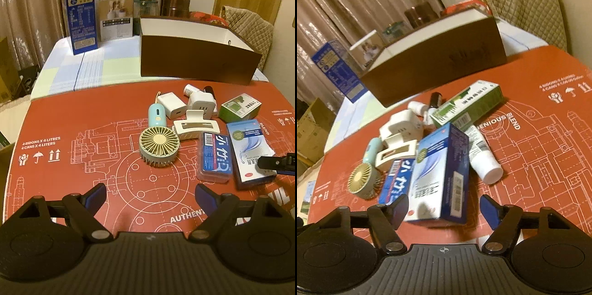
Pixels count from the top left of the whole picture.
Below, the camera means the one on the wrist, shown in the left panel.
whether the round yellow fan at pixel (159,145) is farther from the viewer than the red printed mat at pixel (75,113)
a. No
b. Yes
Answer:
a. No
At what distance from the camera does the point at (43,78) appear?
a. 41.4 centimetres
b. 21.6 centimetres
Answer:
a. 41.4 centimetres
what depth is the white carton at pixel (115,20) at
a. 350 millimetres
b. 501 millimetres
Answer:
b. 501 millimetres
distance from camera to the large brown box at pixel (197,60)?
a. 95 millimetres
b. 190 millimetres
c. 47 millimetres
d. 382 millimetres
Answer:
d. 382 millimetres
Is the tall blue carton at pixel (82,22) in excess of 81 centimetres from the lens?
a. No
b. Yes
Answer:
a. No
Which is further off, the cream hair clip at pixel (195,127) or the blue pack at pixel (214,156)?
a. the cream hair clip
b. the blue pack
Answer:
a. the cream hair clip
